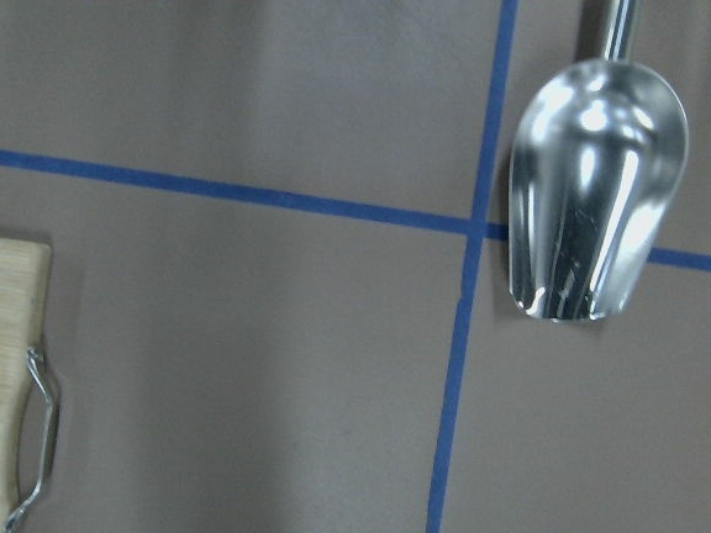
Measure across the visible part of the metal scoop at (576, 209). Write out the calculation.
Real size ≈ 15.3 cm
Edges: (534, 316), (635, 64)
Size in the image = sqrt((635 - 534)^2 + (316 - 64)^2) = 271 px
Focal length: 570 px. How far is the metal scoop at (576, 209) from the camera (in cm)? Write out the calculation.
Distance = focal length * real size / size in the image = 570 * 15.3 / 271 = 32.2 cm
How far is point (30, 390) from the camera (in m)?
0.35
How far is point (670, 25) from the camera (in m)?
0.36
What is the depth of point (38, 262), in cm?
34.1
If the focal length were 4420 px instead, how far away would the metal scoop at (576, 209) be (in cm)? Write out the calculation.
Distance = focal length * real size / size in the image = 4420 * 15.3 / 271 = 249.5 cm
